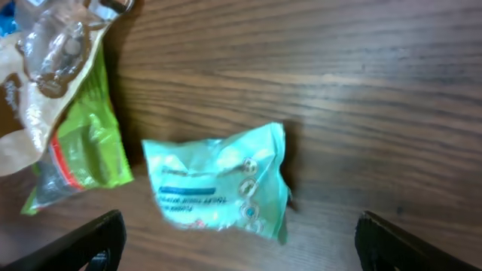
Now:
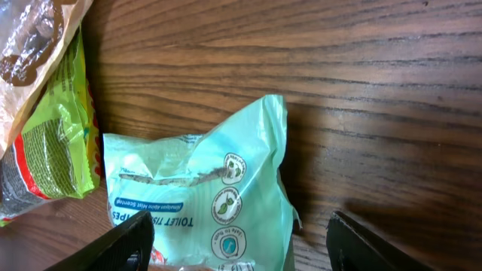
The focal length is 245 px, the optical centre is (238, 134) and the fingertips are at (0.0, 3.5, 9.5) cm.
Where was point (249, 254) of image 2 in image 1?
[262, 215]
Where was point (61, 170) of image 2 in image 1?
[95, 166]
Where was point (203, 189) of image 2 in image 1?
[230, 179]
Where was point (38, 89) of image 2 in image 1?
[70, 100]
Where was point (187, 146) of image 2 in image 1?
[208, 148]
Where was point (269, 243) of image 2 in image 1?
[273, 209]
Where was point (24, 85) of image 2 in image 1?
[57, 97]
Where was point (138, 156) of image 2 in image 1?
[176, 157]
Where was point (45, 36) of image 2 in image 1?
[76, 56]
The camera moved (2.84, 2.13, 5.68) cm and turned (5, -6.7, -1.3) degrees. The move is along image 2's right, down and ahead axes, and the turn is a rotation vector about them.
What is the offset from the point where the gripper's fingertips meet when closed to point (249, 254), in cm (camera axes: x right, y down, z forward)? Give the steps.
In image 1: (262, 215)
Lens distortion: small
Without the rotation = (262, 215) rotated by (-5, 6.7, 1.3) degrees = (291, 242)
Parallax in x = 291 - 249 = 42 px
Pixels from centre = 291 - 238 = 53 px
Depth = (focal length * move right - pixels from centre * move ahead) / parallax = (245 * 2.84 - 53 * 5.68) / 42 = (695.8 - 301.04) / 42 = 394.76 / 42 = 9.4 cm
Right of the camera = (x - centre x) * depth / focal length = (249 - 238) * 9.4 / 245 = 0.4 cm
Down from the camera = (y - centre y) * depth / focal length = (254 - 134) * 9.4 / 245 = 4.6 cm
From the fingertips = (right, down, depth) - fingertips = (0.4, 4.6, 9.4) - (0.0, 3.5, 9.5) = (0.4, 1.1, -0.1) cm
Between the fingers? maybe
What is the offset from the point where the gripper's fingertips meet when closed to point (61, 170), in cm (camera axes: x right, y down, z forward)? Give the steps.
In image 1: (95, 166)
Lens distortion: small
Without the rotation = (95, 166) rotated by (-5, 6.7, 1.3) degrees = (129, 183)
Parallax in x = 129 - 61 = 68 px
Pixels from centre = 129 - 238 = -109 px
Depth = (focal length * move right - pixels from centre * move ahead) / parallax = (245 * 2.84 - (-109) * 5.68) / 68 = (695.8 - (-619.12)) / 68 = 1314.92 / 68 = 19.3 cm
Right of the camera ~ -14.1 cm
Down from the camera ~ 2.9 cm
From the fingertips = (right, down, depth) - fingertips = (-14.1, 2.9, 19.3) - (0.0, 3.5, 9.5) = (-14.1, -0.6, 9.8) cm
Between the fingers? no
